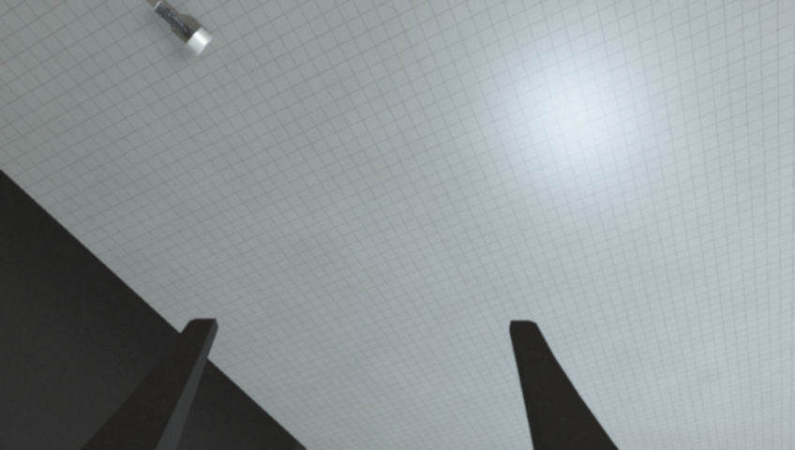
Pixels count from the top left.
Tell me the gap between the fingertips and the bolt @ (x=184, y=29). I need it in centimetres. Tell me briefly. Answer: About 30.3 cm.
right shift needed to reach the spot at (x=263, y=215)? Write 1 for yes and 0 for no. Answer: 0
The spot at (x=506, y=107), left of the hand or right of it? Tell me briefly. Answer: The spot at (x=506, y=107)? right.
